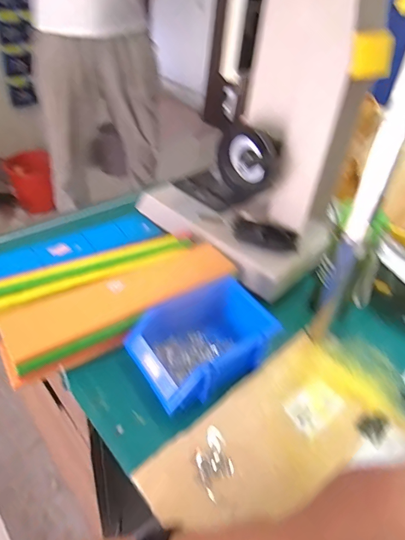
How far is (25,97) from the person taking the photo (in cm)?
214.6

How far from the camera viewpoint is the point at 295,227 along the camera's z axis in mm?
693

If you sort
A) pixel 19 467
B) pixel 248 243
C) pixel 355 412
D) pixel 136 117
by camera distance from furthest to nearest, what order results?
1. pixel 136 117
2. pixel 19 467
3. pixel 248 243
4. pixel 355 412

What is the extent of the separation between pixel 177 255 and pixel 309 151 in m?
0.274

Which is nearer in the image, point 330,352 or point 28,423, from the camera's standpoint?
point 330,352

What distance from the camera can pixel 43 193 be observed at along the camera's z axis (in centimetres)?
229.2

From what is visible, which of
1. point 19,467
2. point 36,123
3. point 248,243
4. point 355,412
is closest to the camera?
point 355,412

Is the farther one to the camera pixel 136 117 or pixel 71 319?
pixel 136 117

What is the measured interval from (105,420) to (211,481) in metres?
0.148

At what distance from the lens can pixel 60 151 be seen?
5.491 ft

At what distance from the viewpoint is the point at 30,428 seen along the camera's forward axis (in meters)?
1.259

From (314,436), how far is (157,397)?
0.209 m

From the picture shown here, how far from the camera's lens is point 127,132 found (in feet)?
6.015

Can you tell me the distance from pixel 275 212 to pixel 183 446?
0.408 meters

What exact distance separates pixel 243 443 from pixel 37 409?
38.47 inches

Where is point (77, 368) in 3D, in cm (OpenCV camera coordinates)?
(-17.1, 13.2, 56.3)

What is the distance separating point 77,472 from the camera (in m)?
1.146

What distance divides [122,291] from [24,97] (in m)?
2.020

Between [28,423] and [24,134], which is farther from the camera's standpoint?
[24,134]

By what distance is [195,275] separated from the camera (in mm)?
657

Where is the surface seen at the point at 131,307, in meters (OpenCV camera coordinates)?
(-0.107, 0.055, 0.611)

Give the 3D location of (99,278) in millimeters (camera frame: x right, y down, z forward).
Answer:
(-160, 11, 624)

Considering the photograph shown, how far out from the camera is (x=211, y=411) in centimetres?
53.3
